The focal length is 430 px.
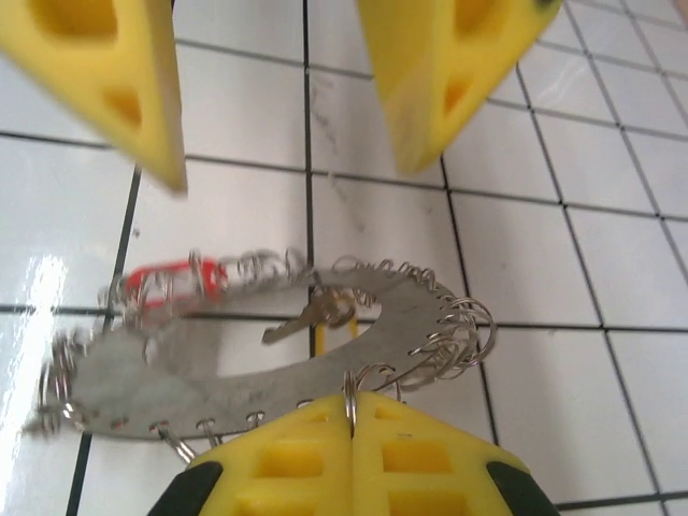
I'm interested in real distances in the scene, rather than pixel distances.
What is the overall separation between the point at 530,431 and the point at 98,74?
0.255 m

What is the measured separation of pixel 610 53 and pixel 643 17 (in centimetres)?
12.4

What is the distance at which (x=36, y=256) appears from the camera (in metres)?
0.206

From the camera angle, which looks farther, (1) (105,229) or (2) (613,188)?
(2) (613,188)

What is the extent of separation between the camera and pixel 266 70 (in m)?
0.304

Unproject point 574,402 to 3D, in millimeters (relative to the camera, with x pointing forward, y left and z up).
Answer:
(252, -138, -84)

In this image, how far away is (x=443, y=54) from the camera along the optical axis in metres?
0.074

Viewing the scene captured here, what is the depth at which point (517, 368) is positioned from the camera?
0.252 meters

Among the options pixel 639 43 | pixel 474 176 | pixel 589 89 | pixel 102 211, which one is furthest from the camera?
pixel 639 43

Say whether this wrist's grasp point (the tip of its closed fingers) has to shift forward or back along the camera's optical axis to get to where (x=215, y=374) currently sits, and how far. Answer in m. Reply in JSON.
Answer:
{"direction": "forward", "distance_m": 0.112}

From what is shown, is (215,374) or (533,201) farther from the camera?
(533,201)

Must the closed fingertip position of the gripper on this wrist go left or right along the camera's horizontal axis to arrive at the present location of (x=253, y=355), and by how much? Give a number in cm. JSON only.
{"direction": "left", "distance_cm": 4.8}

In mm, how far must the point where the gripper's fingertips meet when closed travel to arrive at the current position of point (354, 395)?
9

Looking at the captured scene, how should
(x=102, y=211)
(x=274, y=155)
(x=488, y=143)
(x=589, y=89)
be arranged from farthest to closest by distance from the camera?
(x=589, y=89) → (x=488, y=143) → (x=274, y=155) → (x=102, y=211)

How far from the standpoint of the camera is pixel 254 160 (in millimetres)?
266

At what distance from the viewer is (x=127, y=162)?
0.793 ft

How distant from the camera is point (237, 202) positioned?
0.250 metres

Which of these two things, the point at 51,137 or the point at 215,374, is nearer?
the point at 215,374

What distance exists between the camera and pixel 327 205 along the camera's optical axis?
0.266m

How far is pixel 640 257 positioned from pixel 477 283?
154 mm

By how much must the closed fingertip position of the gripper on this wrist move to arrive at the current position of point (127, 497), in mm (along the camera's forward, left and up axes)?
(81, 92, -63)

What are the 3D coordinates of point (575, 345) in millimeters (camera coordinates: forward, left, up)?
(271, -149, -53)

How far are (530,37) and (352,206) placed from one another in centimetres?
19.6

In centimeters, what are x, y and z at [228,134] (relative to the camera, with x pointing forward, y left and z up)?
(27.0, 7.3, 8.1)

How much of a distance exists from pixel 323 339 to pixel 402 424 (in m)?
0.153

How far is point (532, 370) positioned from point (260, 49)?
288 mm

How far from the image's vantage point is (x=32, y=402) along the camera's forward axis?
0.180m
